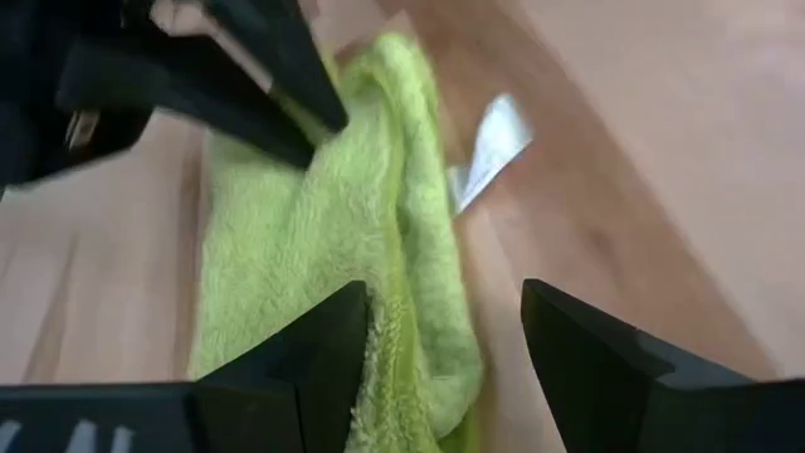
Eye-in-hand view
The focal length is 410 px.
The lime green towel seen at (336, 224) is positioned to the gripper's left.
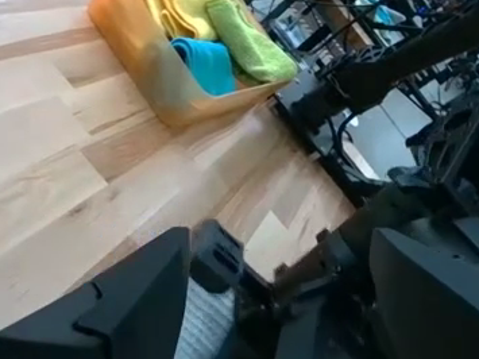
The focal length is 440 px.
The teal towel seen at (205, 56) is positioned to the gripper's left.
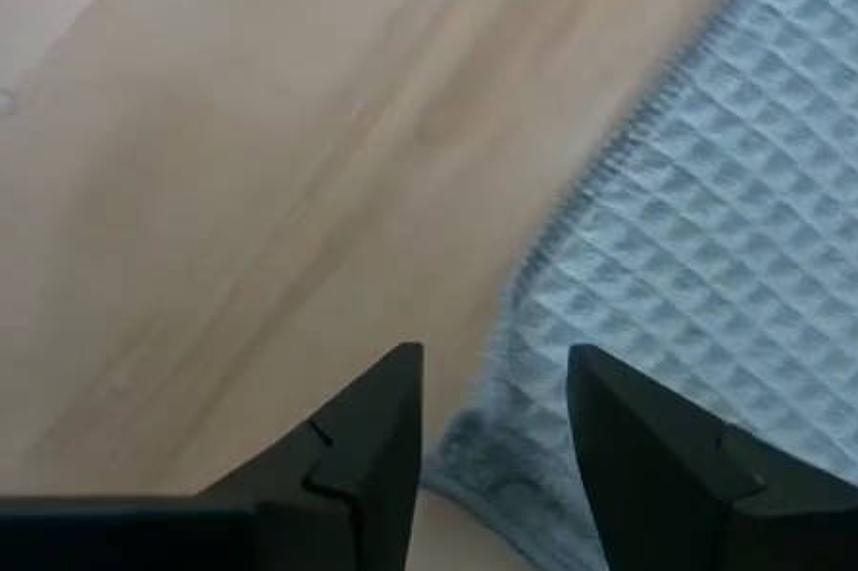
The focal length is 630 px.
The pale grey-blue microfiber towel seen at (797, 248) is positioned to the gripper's right.
